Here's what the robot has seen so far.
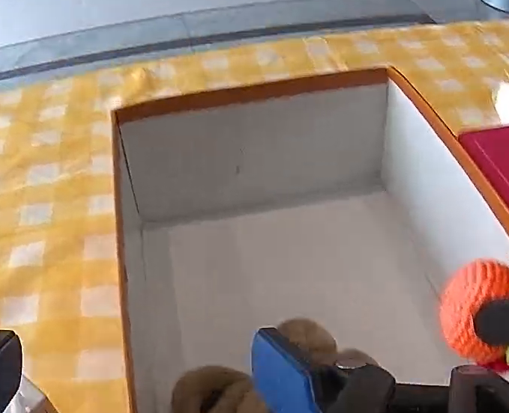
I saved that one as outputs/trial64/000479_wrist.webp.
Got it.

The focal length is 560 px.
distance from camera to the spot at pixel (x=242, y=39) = 61.4 inches
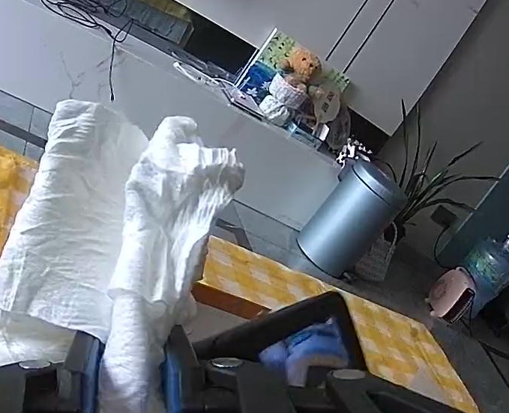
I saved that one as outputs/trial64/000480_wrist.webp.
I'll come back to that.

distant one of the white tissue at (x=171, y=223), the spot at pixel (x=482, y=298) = the spot at pixel (x=482, y=298)
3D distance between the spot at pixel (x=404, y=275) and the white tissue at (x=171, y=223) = 99.3 inches
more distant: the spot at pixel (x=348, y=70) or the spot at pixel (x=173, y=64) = the spot at pixel (x=348, y=70)
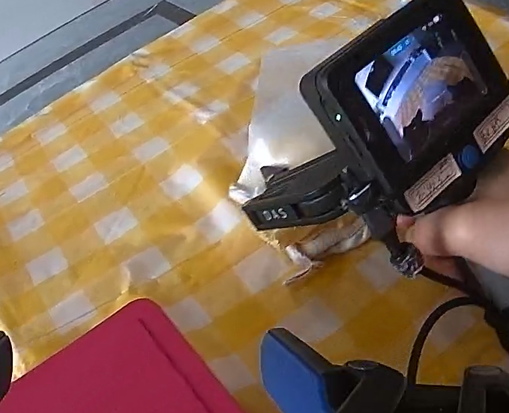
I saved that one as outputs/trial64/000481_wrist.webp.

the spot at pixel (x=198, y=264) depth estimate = 14.8 inches
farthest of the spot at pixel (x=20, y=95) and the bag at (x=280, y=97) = the spot at pixel (x=20, y=95)
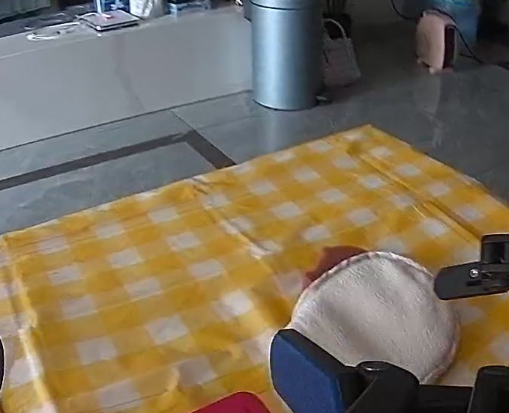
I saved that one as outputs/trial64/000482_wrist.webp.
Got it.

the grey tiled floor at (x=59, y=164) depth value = 58.8 inches
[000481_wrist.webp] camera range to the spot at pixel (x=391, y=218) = 8.9 inches
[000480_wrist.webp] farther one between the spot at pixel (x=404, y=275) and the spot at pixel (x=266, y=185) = the spot at pixel (x=404, y=275)
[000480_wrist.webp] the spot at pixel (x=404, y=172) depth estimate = 94.9 inches
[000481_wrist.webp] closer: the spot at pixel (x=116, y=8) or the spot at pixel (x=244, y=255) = the spot at pixel (x=244, y=255)
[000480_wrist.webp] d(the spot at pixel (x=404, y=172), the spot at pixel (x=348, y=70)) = 21.9 inches
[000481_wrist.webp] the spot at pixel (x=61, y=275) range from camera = 15.2 inches
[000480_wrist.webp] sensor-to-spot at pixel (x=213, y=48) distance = 76.9 inches
